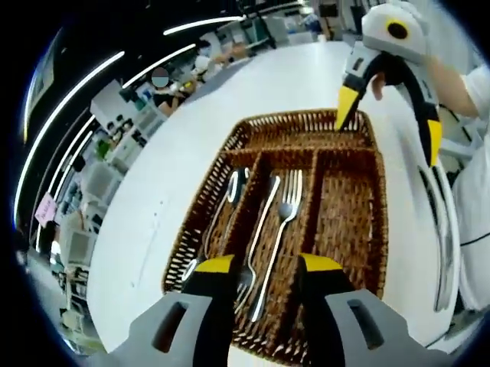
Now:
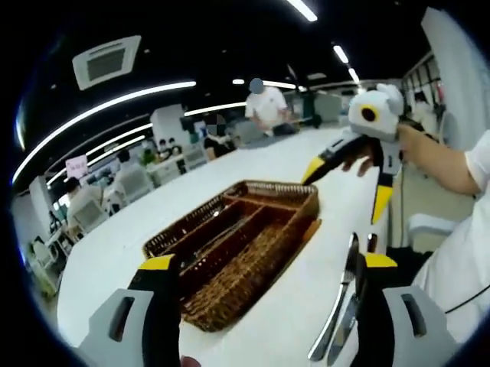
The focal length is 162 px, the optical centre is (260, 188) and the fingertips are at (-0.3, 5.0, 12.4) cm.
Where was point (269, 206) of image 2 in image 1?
[323, 150]
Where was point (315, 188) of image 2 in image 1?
[363, 115]
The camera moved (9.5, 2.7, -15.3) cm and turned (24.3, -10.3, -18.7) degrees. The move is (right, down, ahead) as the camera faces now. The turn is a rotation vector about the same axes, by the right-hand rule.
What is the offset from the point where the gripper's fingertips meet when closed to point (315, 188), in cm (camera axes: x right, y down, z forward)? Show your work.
In image 1: (363, 115)
Lens distortion: too large to triangulate
Depth ≈ 33.5 cm
Right of the camera ≈ 11.8 cm
Down from the camera ≈ 0.0 cm
From the fingertips = (right, down, depth) - fingertips = (11.8, 0.0, 33.5) - (-0.3, 5.0, 12.4) = (12.1, -5.0, 21.1) cm
Between the fingers? no
